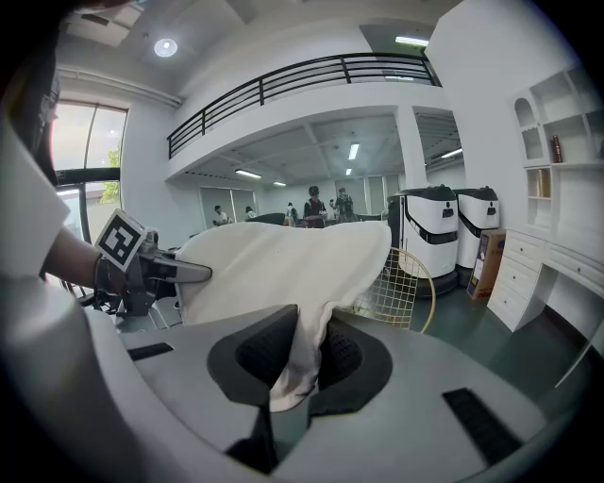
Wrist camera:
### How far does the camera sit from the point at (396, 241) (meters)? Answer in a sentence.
In camera coordinates, the point at (396, 241) has a depth of 1.442 meters.

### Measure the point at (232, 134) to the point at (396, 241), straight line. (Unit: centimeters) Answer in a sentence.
The direct distance between the point at (232, 134) and the point at (396, 241) works out to 312.2 centimeters.

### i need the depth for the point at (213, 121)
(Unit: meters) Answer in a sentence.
From the viewpoint of this photo, the point at (213, 121) is 2.310 meters away.

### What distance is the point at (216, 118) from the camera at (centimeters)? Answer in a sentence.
From the lens, the point at (216, 118) is about 227.5 centimeters away.

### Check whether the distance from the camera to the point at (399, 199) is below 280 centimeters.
Yes.

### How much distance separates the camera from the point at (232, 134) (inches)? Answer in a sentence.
The range from the camera to the point at (232, 134) is 83.3 inches.

